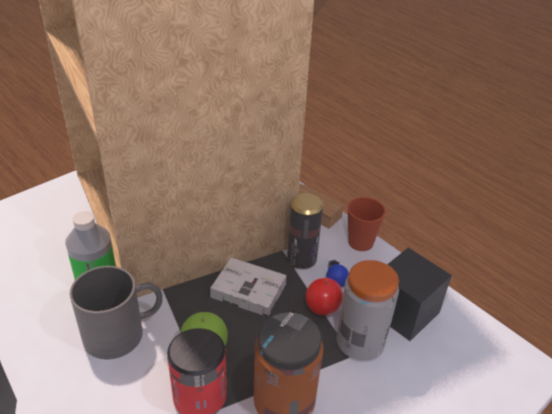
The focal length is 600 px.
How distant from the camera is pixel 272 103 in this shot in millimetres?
867

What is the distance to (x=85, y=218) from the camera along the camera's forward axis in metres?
0.909

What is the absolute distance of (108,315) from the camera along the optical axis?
2.729ft

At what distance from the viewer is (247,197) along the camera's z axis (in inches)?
37.74

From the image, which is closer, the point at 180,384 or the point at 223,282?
the point at 180,384

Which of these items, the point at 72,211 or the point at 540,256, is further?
the point at 540,256

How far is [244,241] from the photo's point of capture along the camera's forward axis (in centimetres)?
101.9

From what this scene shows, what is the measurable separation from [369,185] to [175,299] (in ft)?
6.059

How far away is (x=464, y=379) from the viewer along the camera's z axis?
883 millimetres

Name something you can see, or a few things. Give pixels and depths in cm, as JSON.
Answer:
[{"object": "bottle", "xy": [88, 245], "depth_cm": 91.3}, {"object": "jar", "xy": [366, 309], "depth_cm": 82.2}, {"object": "cup", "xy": [363, 229], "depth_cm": 104.1}]

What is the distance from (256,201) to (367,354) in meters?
0.296

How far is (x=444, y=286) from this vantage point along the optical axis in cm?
92.2

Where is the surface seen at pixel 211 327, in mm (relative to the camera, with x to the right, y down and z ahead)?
(-92, 172, 865)

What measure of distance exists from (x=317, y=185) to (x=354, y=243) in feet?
5.375

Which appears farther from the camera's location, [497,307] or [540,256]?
[540,256]

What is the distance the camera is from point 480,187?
2.739 meters

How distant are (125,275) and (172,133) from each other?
8.90 inches

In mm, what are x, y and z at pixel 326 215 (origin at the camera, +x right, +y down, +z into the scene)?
(94, 15, 1112)
